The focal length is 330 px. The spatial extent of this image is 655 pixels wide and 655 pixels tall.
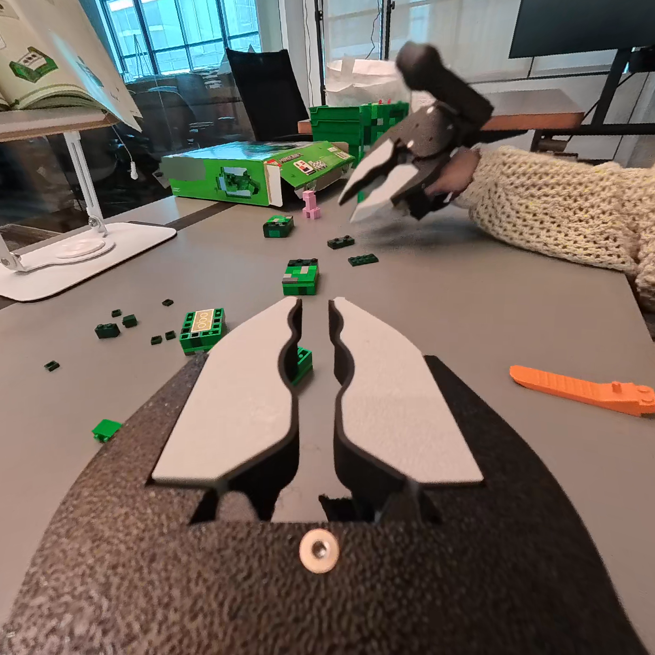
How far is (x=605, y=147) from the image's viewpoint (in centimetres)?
306.7

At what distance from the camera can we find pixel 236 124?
3.745 m

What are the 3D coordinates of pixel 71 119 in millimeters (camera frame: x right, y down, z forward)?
(-304, -247, 371)

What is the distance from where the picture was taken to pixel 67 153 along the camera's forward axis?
2.529 m

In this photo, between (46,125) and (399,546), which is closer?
(399,546)

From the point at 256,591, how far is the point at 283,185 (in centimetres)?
57.9

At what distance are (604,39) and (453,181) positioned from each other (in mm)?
2722

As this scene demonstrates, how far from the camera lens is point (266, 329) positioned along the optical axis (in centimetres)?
10.5

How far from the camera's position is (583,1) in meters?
1.966

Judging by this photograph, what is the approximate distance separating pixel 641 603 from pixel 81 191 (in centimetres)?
335.1

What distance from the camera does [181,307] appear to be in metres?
0.322

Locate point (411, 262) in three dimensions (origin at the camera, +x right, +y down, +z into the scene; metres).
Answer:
(0.095, -0.075, 0.376)

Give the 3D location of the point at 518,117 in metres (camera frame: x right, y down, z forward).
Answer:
(0.458, -0.509, 0.799)

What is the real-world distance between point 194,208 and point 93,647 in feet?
2.182

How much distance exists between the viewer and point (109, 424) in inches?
7.83

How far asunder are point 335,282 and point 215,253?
0.603ft

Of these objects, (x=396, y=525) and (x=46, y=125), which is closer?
(x=396, y=525)

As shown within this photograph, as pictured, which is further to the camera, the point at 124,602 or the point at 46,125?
the point at 46,125

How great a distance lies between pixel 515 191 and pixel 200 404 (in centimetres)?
41.8

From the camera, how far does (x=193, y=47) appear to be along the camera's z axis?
14.339 feet

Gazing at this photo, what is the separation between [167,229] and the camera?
504 millimetres
